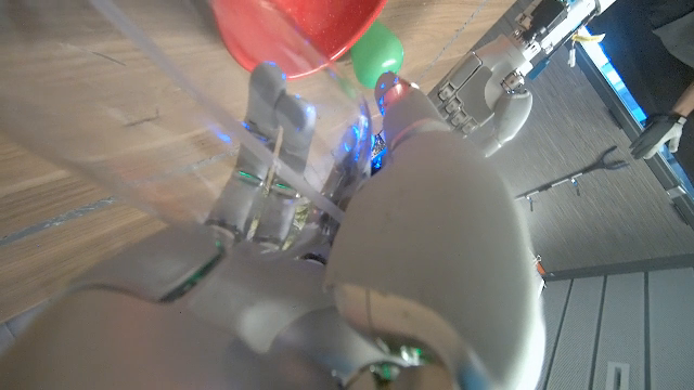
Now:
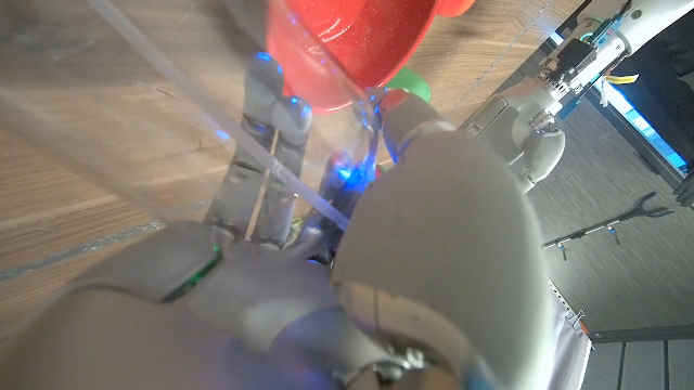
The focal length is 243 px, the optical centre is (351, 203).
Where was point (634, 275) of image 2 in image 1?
[588, 222]
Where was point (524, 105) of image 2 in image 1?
[497, 65]
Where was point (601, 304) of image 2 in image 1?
[557, 249]
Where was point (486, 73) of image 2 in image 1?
[466, 24]
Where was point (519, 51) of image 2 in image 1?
[500, 0]
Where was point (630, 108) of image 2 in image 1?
[606, 61]
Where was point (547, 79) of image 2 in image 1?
[520, 38]
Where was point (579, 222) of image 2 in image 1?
[547, 176]
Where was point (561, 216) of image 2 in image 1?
[532, 170]
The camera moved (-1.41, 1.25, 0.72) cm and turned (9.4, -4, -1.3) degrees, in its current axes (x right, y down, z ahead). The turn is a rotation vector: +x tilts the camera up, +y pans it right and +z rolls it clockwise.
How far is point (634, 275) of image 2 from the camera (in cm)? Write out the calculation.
In image 1: (588, 222)
Lens distortion: small
With the camera's turn undone = (588, 222) rotated by (-9.4, 4, 1.3) degrees = (631, 272)
Disparity in x = 631 − 634 = -3 px, too small to triangulate
Estimated depth ≈ 164.9 cm
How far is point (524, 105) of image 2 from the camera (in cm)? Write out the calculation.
In image 1: (497, 65)
Lens distortion: small, but non-square pixels can throw off triangulation
Estimated depth ≈ 40.9 cm
